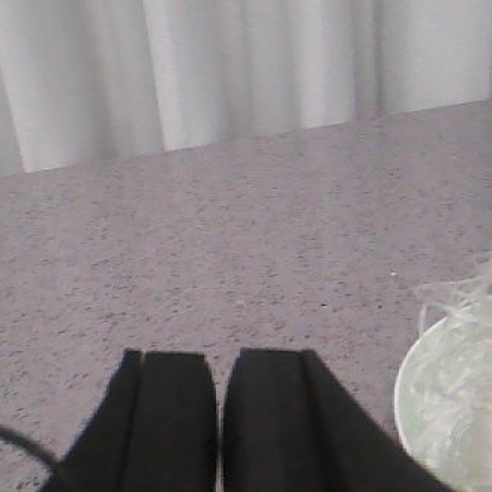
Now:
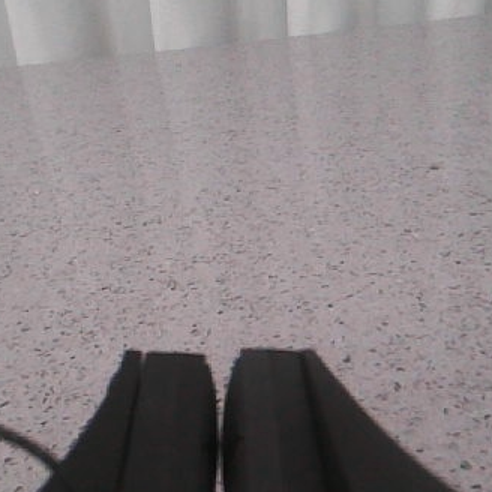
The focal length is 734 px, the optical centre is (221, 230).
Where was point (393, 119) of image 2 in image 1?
[276, 296]
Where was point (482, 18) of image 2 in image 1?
[355, 128]
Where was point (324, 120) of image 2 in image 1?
[206, 298]
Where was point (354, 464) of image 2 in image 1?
on the gripper
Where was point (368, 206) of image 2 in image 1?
hidden
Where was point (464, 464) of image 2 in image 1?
out of view
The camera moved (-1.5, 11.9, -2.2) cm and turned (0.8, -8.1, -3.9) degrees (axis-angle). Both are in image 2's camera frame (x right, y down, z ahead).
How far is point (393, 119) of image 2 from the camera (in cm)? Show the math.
In image 1: (276, 296)
Lens distortion: small
Corrected for the turn = (276, 296) rotated by (-0.8, 8.1, 3.9) degrees = (377, 315)
Disparity in y = 315 - 119 = 196 px
Pixels from centre = 315 - 230 = 85 px
Depth = (focal length * move down - pixels from centre * move ahead) / disparity = (734 * 11.9 - 85 * (-2.2)) / 196 = (8734.6 - (-187)) / 196 = 8921.6 / 196 = 45.5 cm
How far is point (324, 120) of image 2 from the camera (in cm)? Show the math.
In image 1: (206, 298)
Lens distortion: small
Corrected for the turn = (206, 298) rotated by (-0.8, 8.1, 3.9) degrees = (305, 311)
Disparity in y = 311 - 120 = 191 px
Pixels from centre = 311 - 230 = 81 px
Depth = (focal length * move down - pixels from centre * move ahead) / disparity = (734 * 11.9 - 81 * (-2.2)) / 191 = (8734.6 - (-178.2)) / 191 = 8912.8 / 191 = 46.7 cm
